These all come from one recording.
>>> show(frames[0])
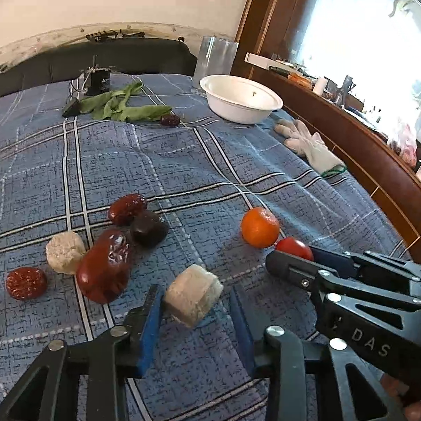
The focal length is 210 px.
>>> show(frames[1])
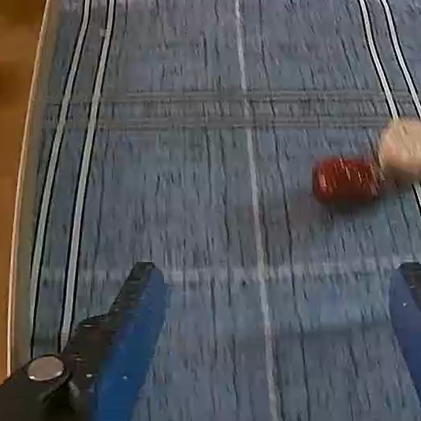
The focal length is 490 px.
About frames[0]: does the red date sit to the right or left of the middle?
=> left
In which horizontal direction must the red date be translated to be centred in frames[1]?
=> left
